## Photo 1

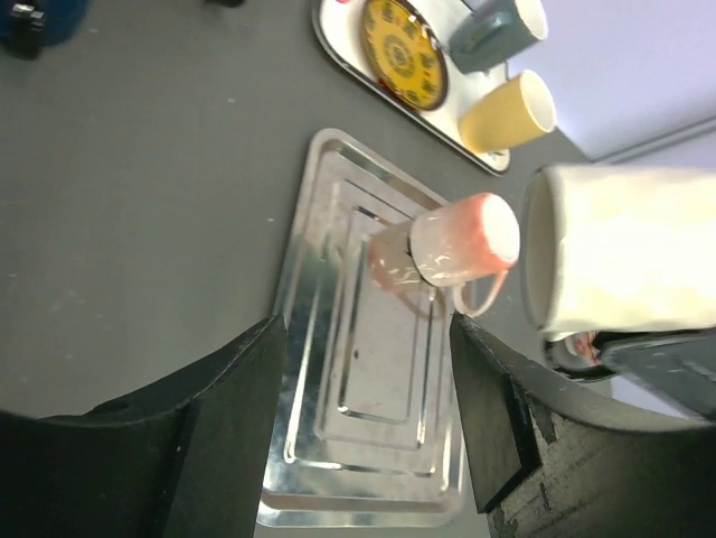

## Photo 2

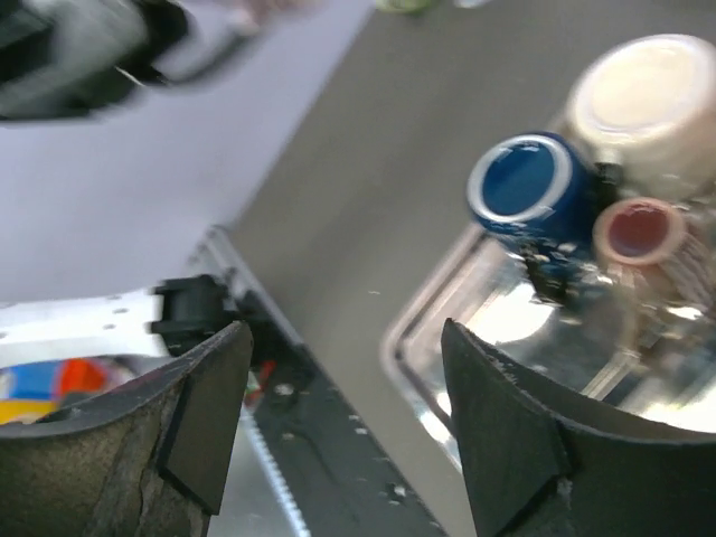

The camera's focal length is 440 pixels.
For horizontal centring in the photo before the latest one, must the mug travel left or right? left
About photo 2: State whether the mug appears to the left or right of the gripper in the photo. right
